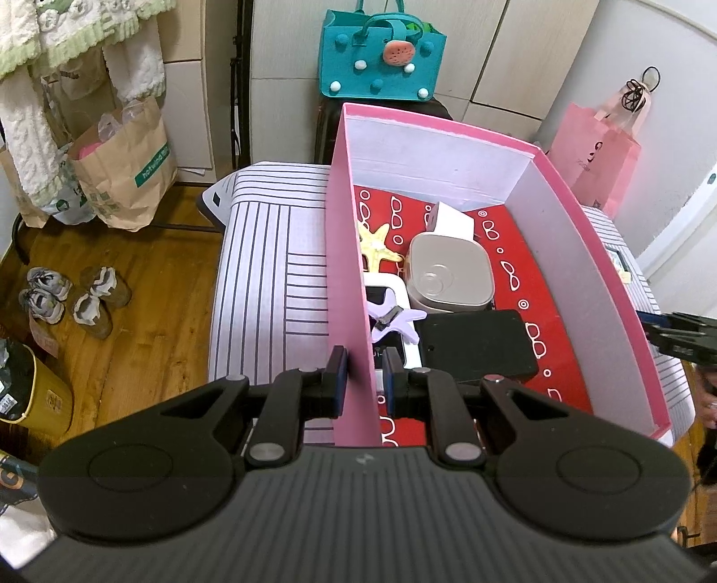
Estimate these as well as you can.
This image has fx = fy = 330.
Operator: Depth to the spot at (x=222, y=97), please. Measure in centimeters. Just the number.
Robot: 103.0
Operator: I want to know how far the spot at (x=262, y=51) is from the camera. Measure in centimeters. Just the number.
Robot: 76.3
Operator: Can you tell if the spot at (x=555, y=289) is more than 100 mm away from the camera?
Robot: yes
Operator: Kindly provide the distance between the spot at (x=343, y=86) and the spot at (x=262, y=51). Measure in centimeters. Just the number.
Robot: 28.8
